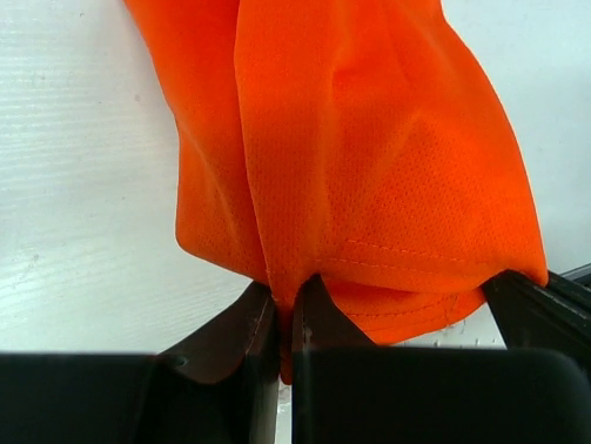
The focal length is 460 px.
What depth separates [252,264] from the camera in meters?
0.123

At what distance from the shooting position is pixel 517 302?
135 mm

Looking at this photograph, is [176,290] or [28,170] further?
[176,290]

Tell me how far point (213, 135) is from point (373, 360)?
9.9 cm

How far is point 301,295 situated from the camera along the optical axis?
0.375 feet

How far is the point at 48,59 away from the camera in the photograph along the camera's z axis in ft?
0.598

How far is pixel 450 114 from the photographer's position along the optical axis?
13.1 cm

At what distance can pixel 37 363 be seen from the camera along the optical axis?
1.35 inches

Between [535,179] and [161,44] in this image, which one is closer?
[161,44]

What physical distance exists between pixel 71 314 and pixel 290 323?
0.143 metres

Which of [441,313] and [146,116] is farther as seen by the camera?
[146,116]

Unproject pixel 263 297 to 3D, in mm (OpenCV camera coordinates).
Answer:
(-8, 19, 116)

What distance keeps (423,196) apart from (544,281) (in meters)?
0.050

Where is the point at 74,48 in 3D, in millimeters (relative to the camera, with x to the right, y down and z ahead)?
(-89, -70, 185)

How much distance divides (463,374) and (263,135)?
93 mm

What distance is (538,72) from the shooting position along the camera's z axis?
31.1 cm

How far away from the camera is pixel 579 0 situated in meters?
0.309

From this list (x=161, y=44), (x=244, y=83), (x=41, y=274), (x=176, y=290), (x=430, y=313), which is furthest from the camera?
(x=176, y=290)

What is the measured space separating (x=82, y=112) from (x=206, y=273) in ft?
0.318

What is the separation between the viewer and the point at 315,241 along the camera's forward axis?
120 millimetres

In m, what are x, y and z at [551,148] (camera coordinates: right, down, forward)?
(0.194, -0.056, 0.341)

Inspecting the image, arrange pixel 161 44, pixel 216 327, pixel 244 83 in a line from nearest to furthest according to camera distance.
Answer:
pixel 216 327 → pixel 244 83 → pixel 161 44

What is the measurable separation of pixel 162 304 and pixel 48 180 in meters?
0.081
